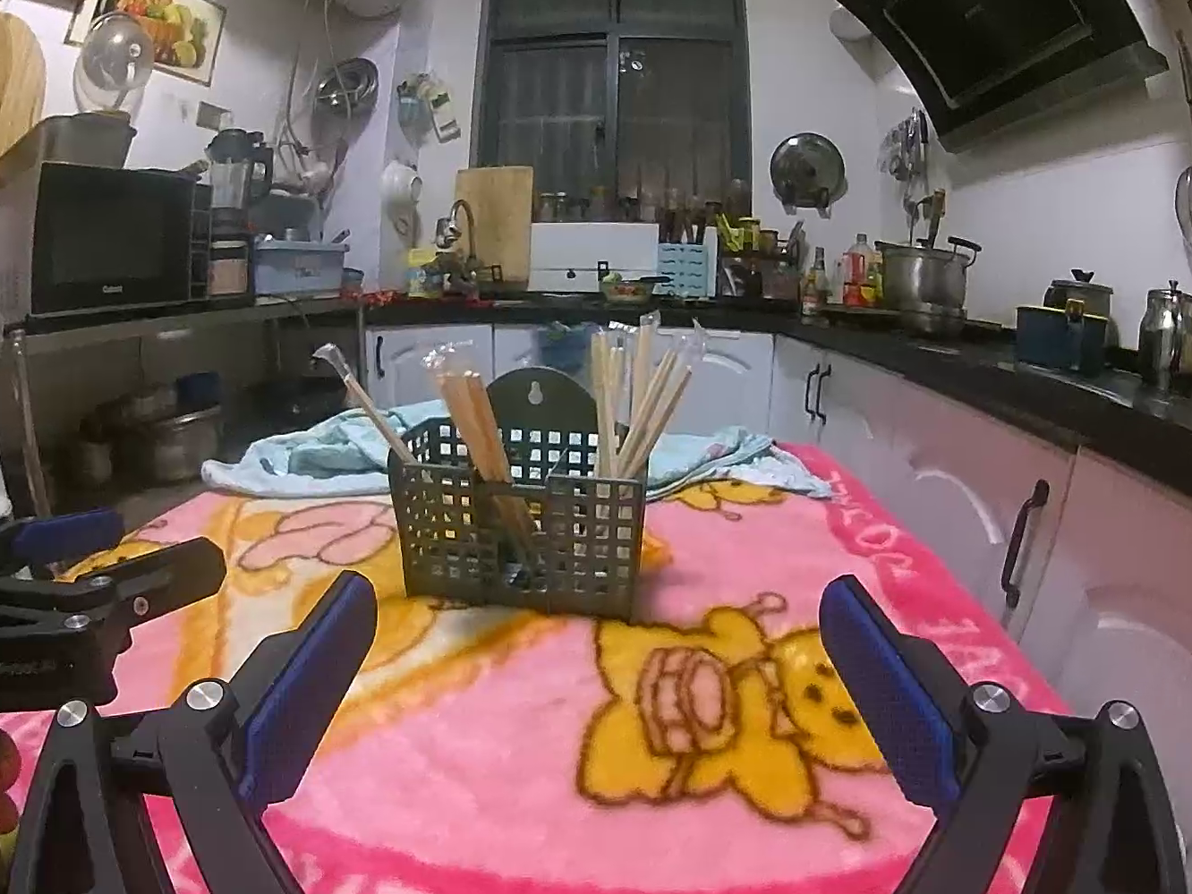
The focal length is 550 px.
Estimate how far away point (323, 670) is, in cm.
8.3
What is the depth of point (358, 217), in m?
1.800
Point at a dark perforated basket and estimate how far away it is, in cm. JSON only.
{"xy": [581, 566], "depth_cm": 36.2}
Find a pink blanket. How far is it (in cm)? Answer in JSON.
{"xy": [665, 804], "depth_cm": 20.8}
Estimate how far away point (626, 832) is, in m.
0.191
